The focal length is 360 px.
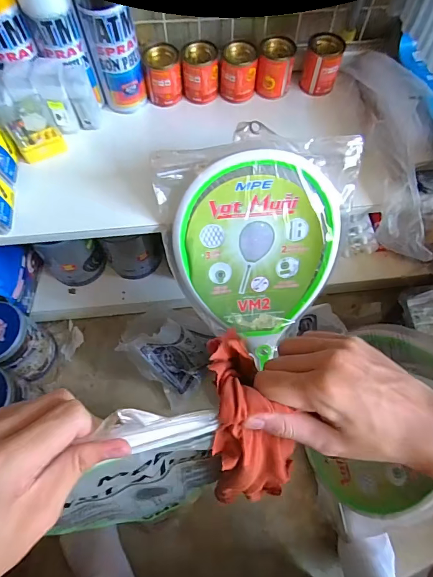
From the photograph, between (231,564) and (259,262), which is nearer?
(259,262)

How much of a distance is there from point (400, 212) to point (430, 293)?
0.684 feet

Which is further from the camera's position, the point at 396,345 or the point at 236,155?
the point at 396,345

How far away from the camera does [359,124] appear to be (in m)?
0.56

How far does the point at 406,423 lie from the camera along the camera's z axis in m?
0.24

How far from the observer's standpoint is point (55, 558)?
0.60 meters

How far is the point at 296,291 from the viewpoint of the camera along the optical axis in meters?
0.56

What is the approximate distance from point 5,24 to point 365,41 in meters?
0.53

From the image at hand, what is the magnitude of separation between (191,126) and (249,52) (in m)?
0.14

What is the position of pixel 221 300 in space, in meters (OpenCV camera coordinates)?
(0.008, 0.018, 0.551)

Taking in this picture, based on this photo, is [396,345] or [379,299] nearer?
[396,345]

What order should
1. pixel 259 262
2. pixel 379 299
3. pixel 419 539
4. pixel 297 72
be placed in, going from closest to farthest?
1. pixel 259 262
2. pixel 297 72
3. pixel 419 539
4. pixel 379 299

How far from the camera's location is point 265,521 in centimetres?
63.9

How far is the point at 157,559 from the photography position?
23.70 inches

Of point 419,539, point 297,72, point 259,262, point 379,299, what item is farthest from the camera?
point 379,299

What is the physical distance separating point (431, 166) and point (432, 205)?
0.06 m

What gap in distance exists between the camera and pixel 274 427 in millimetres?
248

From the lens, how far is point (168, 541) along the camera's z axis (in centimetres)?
61.0

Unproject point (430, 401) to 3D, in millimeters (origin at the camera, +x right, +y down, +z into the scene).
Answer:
(148, 78, 253)

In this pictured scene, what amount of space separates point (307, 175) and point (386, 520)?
1.744ft

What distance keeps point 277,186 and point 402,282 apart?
472mm

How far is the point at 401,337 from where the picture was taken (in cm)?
60.1

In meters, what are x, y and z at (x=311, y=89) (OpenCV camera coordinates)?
(0.154, -0.322, 0.589)
